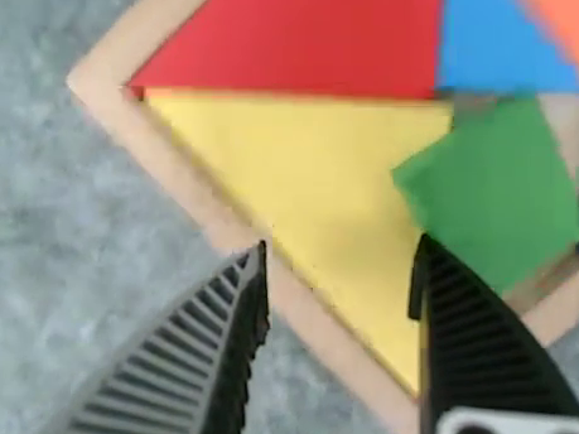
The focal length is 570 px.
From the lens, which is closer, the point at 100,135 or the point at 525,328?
the point at 525,328

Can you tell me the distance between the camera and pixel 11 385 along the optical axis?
0.505 feet

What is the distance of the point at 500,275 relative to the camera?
0.123 metres

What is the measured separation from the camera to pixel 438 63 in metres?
0.111

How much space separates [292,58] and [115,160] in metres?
0.047

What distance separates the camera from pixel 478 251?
4.77 inches

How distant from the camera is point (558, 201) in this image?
11.8cm

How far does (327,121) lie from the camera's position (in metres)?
0.118

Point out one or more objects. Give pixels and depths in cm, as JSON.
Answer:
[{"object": "light blue triangle", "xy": [497, 29], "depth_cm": 10.8}, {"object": "tray", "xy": [106, 83], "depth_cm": 12.0}, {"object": "yellow triangle", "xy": [302, 162], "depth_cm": 12.2}, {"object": "green square", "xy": [497, 193], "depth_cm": 11.7}]

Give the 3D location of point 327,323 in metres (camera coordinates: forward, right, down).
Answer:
(0.134, 0.009, 0.025)

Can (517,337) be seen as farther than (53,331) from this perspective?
No

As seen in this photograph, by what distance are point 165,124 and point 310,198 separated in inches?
1.36

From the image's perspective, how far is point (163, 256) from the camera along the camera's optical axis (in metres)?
0.136

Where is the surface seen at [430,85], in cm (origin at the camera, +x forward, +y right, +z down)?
(11.3, 2.8, -2.6)

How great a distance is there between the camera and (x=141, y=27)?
0.380 feet

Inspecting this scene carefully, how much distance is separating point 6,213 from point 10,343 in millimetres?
35

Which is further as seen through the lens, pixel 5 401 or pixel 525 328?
pixel 5 401

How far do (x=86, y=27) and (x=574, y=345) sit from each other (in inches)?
5.11
